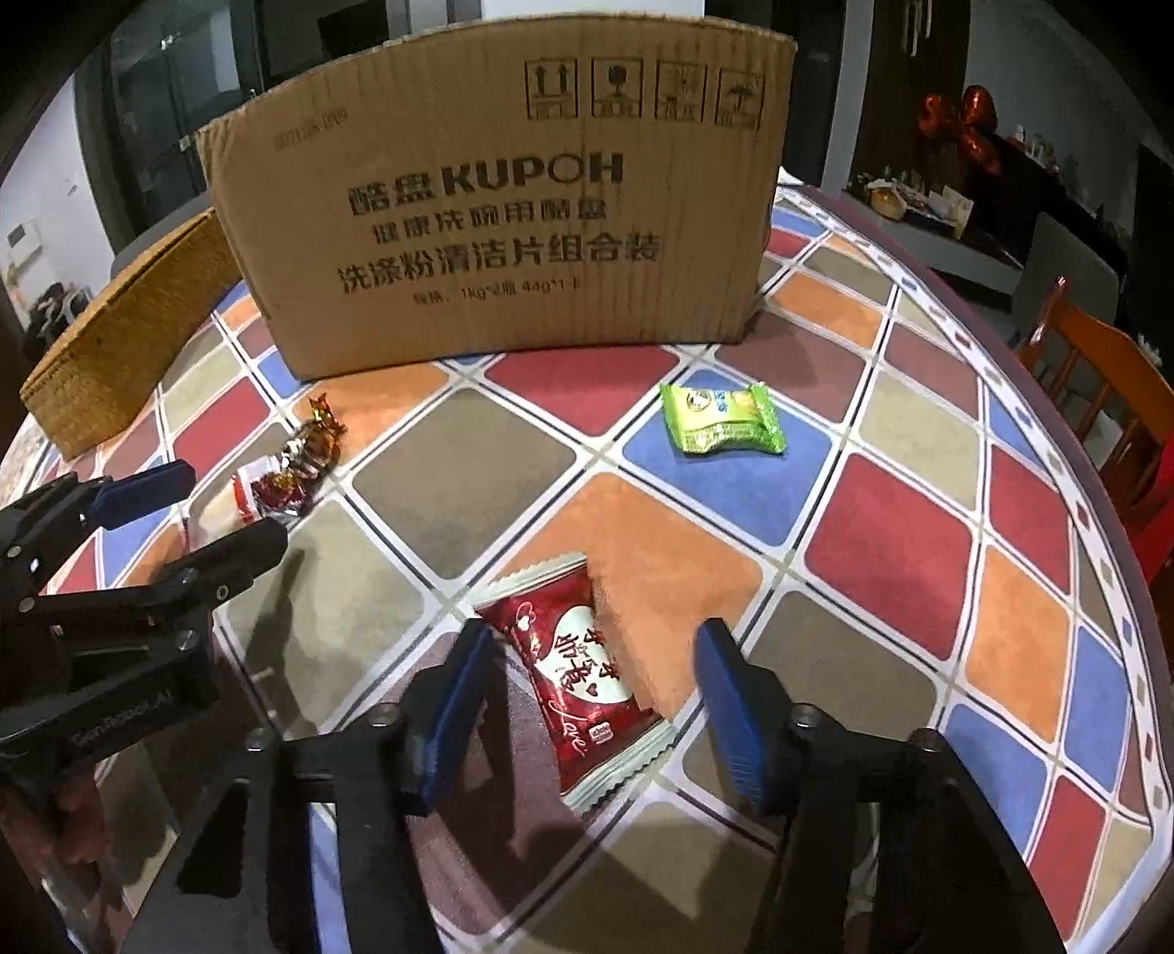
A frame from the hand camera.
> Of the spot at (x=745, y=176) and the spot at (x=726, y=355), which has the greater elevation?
spot at (x=745, y=176)
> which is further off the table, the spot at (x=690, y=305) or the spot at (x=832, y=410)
spot at (x=690, y=305)
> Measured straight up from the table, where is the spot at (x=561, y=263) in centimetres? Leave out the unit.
4.7
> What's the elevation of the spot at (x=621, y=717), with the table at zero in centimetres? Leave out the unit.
1.5
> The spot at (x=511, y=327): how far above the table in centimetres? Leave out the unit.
1.6
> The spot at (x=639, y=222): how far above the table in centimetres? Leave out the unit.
6.4
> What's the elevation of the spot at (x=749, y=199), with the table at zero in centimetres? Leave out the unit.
7.8
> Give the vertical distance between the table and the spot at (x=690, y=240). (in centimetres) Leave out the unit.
5.7
